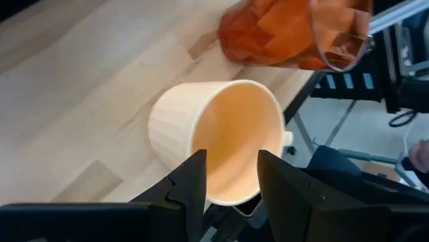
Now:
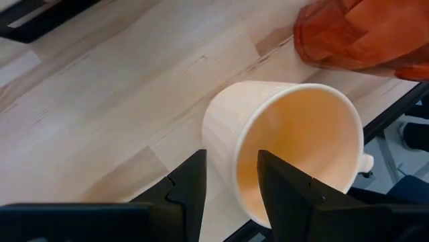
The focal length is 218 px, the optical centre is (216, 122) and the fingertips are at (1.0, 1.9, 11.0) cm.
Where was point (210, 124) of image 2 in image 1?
[158, 127]
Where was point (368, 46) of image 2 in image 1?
[277, 46]
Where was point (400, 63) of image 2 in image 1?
[300, 57]
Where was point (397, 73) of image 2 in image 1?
[300, 65]
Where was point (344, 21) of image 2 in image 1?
[257, 28]
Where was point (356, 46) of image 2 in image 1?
[269, 47]
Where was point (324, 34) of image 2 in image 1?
[244, 38]
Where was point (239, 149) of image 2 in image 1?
[190, 145]
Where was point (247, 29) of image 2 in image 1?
[178, 37]
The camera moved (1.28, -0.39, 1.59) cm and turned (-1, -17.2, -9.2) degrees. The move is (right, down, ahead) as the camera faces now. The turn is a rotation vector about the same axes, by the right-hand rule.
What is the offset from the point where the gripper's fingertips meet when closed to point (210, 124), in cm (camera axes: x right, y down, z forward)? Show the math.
Match in image 1: (158, 127)
Lens distortion: small
With the camera's turn undone = (158, 127) rotated by (1, 17.2, 9.2) degrees = (225, 119)
Disparity in x = 225 - 210 = 15 px
Pixels from centre = 225 - 216 = 9 px
Depth = (focal length * move right - pixels from centre * move ahead) / disparity = (218 * 1.28 - 9 * 1.59) / 15 = (279.04 - 14.31) / 15 = 264.73 / 15 = 17.6 cm
Right of the camera = (x - centre x) * depth / focal length = (210 - 216) * 17.6 / 218 = -0.5 cm
Down from the camera = (y - centre y) * depth / focal length = (124 - 122) * 17.6 / 218 = 0.2 cm
Offset = (right, down, depth) - fingertips = (-0.5, 0.2, 17.6) - (1.0, 1.9, 11.0) = (-1.5, -1.7, 6.6) cm
Is that point where the fingertips would close? no
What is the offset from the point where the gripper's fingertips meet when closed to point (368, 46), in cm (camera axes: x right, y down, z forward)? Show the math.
Match in image 1: (277, 46)
Lens distortion: small
With the camera's turn undone = (277, 46) rotated by (1, 17.2, 9.2) degrees = (372, 48)
Disparity in x = 372 - 368 = 4 px, too small to triangulate
Estimated depth ≈ 13.6 cm
Right of the camera = (x - centre x) * depth / focal length = (368 - 216) * 13.6 / 218 = 9.5 cm
Down from the camera = (y - centre y) * depth / focal length = (46 - 122) * 13.6 / 218 = -4.7 cm
Offset = (right, down, depth) - fingertips = (9.5, -4.7, 13.6) - (1.0, 1.9, 11.0) = (8.5, -6.6, 2.6) cm
Is that point where the fingertips would close? no
